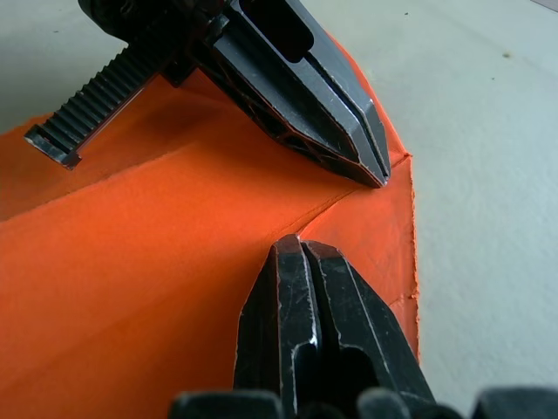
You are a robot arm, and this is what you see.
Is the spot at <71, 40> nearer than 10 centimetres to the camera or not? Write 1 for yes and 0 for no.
0
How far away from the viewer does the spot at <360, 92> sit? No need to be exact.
Around 11 centimetres.
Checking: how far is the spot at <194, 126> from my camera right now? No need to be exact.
Around 12 centimetres.
